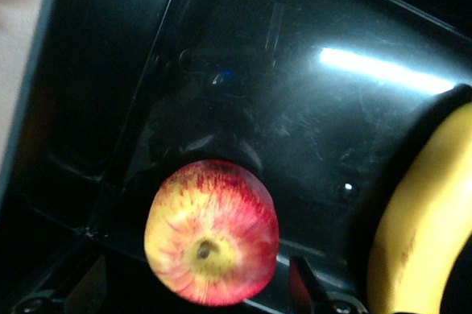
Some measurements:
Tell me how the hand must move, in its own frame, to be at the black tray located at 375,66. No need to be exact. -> 0.10 meters right / 0.11 meters up / 0.03 meters forward.
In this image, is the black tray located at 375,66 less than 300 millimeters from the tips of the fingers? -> Yes.
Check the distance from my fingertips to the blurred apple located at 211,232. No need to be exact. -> 0.03 meters.
